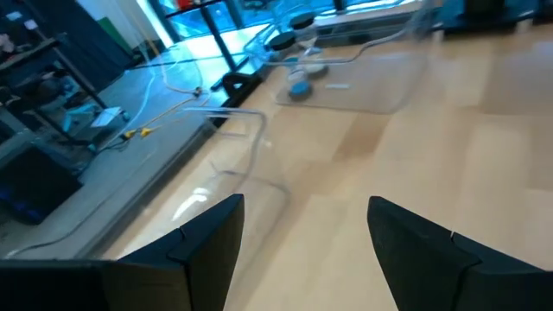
Q1. Check the wrist cam and decide if the hand goes up or down to aim at the black round cap at [282, 41].
A1. Up

Q2. Is the black round cap at [282, 41] beyond where the jaws end up after a 600 mm advance along their pointing direction?
A2. No

